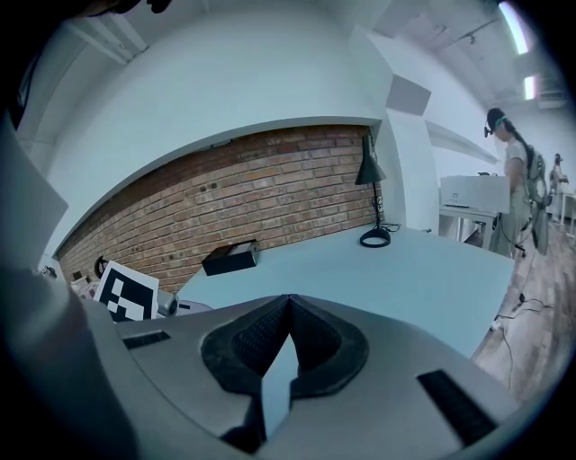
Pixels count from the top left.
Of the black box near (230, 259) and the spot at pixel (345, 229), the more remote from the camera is the spot at pixel (345, 229).
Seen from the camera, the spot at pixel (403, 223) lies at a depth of 686 mm.
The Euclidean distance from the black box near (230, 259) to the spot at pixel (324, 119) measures 862 mm.
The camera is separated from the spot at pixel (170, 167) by 643 mm.
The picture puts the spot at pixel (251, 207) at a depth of 756 mm.
